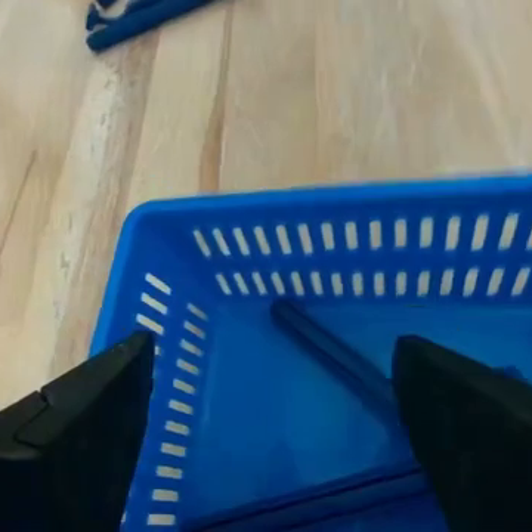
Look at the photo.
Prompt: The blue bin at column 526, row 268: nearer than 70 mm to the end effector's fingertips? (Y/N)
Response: N

